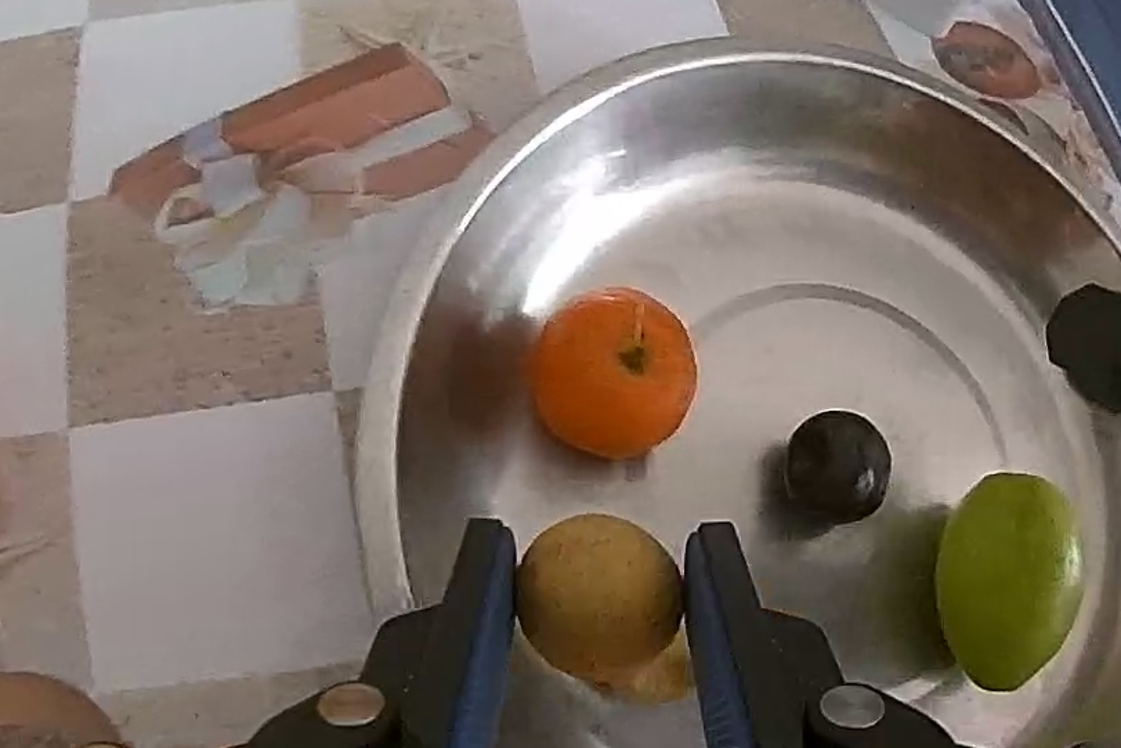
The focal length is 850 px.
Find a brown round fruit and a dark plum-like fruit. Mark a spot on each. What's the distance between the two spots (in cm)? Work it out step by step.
Brown round fruit: pixel (600, 614), depth: about 10.8 cm
Dark plum-like fruit: pixel (836, 469), depth: about 18.4 cm
Gap in the image plane: about 5.4 cm
Depth gap = 18.4 - 10.8 = 7.6 cm
Total distance = sqrt(gap in the image plane^2 + depth gap^2) = sqrt(5.4^2 + 7.6^2) = 9.3 cm
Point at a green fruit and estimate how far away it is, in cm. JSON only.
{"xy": [1009, 577], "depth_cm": 17.1}
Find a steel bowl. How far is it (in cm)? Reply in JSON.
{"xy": [852, 120], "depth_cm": 22.8}
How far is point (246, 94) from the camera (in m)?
0.212
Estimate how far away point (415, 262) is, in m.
0.170
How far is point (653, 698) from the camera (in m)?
0.163
